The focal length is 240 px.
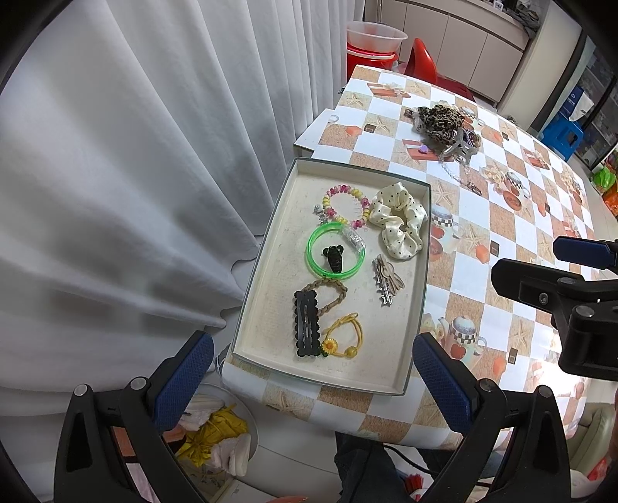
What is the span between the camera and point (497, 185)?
1.130ft

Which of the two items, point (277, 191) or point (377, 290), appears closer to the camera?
point (377, 290)

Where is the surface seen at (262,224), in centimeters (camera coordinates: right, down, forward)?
(-17.8, -14.8, 86.4)

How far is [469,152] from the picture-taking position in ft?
1.108

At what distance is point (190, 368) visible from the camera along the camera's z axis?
0.086m

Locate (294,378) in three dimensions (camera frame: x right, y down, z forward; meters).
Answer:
(-0.021, 0.144, 0.278)

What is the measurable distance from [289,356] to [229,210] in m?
0.463

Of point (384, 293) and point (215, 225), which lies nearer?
point (384, 293)

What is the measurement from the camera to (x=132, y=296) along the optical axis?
0.387 meters

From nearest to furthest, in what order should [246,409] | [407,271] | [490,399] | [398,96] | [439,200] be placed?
[490,399]
[407,271]
[439,200]
[398,96]
[246,409]

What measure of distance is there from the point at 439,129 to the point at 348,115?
18.1 centimetres

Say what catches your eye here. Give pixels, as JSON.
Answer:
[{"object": "green bangle", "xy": [335, 252]}]

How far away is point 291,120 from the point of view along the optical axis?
2.454 ft

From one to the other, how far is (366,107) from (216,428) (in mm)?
1058

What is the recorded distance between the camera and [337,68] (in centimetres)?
84.0

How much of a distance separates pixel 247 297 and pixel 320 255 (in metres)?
0.111

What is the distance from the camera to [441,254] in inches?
12.39

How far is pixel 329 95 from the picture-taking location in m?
0.906
